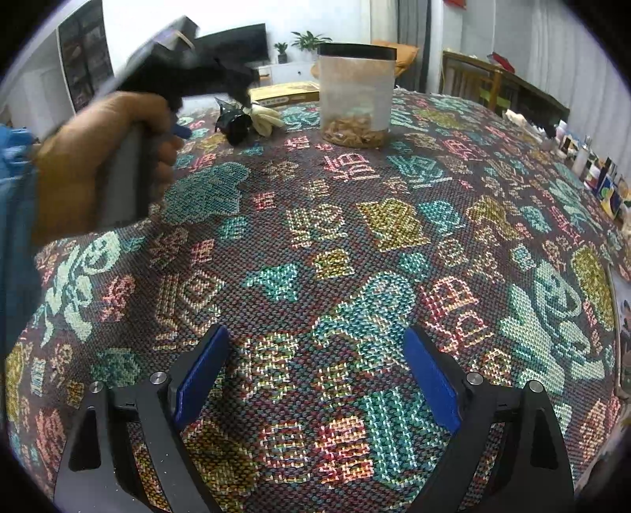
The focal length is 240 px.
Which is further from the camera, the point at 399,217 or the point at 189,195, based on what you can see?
the point at 189,195

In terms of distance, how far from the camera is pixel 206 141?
290mm

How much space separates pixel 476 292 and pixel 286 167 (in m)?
0.190

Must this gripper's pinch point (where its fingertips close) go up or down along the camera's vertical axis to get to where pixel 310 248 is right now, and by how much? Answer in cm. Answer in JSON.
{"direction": "up", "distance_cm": 4.5}

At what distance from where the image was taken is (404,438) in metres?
0.081

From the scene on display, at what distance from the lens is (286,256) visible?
15.1cm

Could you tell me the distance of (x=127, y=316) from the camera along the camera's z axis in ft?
0.416

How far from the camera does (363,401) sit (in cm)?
9.5

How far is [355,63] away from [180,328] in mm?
254

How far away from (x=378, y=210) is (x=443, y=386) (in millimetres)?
133

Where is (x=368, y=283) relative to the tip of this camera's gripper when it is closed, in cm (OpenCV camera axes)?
(3.1, -2.4, 0.6)

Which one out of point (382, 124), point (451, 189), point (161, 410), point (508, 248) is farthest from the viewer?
point (382, 124)

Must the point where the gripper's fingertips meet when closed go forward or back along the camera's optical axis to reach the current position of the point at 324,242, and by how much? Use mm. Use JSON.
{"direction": "forward", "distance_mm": 27}

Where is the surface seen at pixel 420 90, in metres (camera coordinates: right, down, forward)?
(1.087, -1.701, 1.819)

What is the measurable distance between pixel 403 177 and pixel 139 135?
0.214 metres

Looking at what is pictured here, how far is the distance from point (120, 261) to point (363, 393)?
0.204m

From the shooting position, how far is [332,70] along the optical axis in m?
0.182

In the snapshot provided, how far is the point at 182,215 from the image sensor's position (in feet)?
0.609

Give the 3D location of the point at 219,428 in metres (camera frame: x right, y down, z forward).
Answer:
(-0.043, 0.078, 0.088)

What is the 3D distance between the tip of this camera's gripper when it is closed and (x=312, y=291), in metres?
0.021

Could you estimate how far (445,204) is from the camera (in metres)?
0.176

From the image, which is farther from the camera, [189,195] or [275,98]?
[275,98]

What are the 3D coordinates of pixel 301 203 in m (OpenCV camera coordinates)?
(-0.008, -0.045, 0.184)

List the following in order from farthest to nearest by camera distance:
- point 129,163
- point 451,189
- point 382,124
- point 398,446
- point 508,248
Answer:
point 382,124 → point 451,189 → point 508,248 → point 129,163 → point 398,446

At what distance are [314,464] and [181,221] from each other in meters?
0.193

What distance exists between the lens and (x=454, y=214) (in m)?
0.168

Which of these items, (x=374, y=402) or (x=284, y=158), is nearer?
(x=374, y=402)
